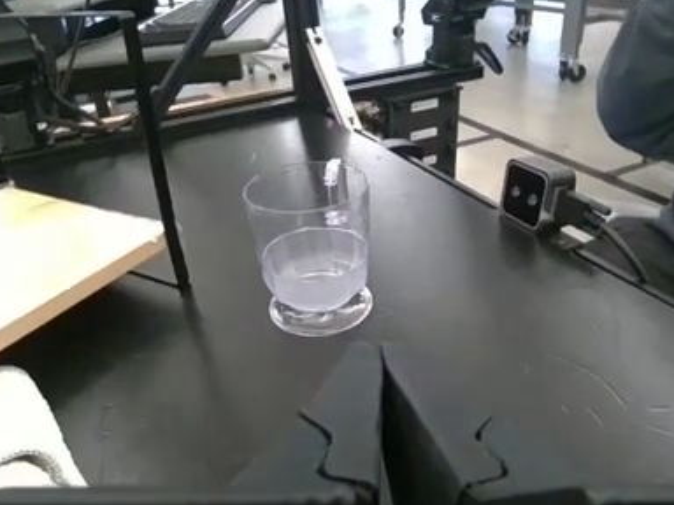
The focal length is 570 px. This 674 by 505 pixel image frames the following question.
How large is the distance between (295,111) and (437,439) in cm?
76.0

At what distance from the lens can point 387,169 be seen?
57.8cm

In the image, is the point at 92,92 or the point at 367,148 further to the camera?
the point at 92,92

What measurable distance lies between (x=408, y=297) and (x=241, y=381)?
0.125 metres

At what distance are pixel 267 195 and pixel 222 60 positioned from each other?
0.679m

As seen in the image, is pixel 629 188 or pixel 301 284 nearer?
pixel 301 284

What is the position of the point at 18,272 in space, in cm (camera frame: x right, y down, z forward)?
(-20.3, 1.3, 35.6)

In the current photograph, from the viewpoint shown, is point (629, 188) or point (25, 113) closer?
point (25, 113)

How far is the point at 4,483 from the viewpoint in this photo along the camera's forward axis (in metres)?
0.227

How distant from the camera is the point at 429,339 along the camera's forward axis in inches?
13.37

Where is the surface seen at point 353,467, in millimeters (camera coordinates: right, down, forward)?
(2, 23, 60)

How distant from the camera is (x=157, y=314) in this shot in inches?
15.06

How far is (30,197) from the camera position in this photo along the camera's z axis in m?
0.467

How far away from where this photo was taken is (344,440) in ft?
0.217

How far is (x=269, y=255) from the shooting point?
32.7 centimetres

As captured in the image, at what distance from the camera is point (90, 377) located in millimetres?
330

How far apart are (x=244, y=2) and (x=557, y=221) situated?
0.834 meters

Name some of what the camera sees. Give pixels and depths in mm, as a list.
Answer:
- grey sleeve (662,72): 550 mm
